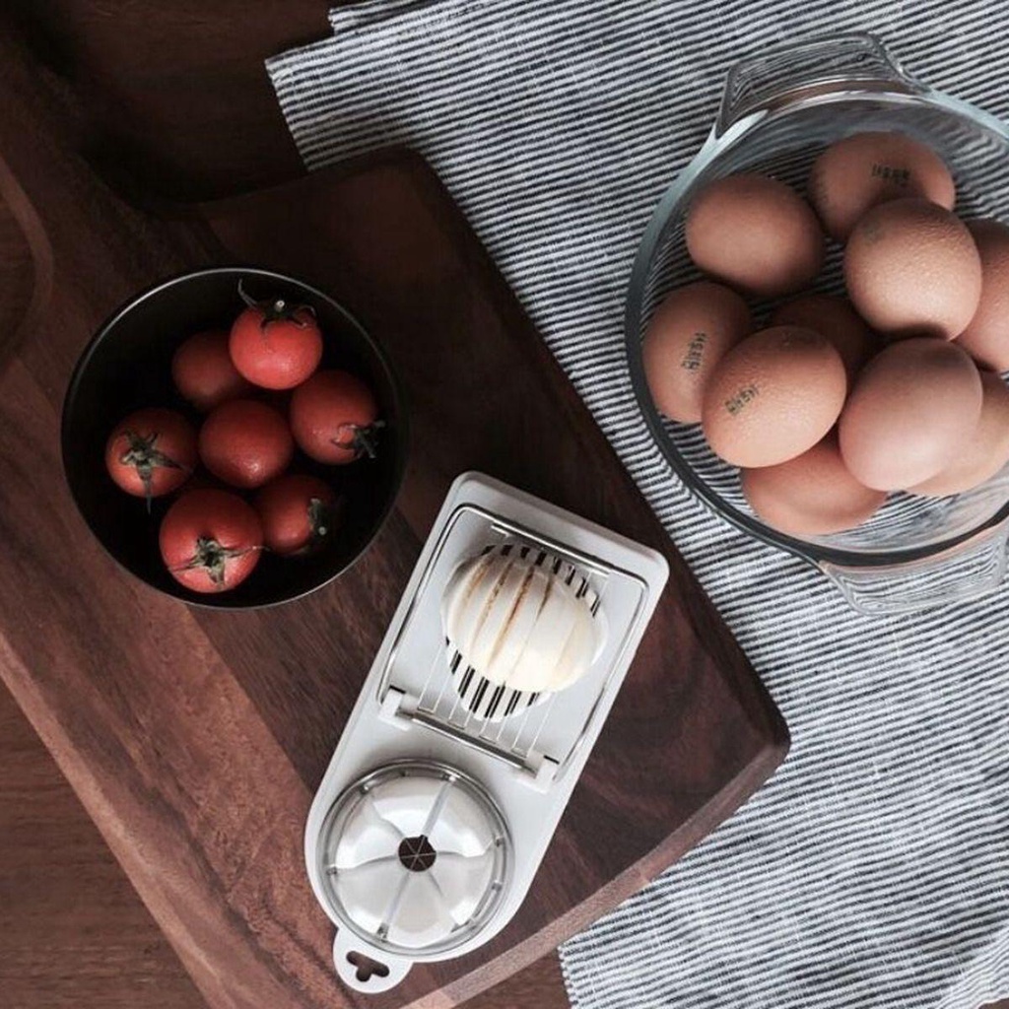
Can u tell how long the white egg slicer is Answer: around 20.6 cm
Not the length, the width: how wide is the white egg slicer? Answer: Just about 8.9 cm.
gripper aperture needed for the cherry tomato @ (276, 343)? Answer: Around 3.4 cm, I'd say.
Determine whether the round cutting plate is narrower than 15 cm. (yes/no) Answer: Yes.
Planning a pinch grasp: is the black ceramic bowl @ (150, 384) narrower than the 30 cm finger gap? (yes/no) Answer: Yes.
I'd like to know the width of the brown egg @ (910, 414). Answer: Probably around 4.4 cm.
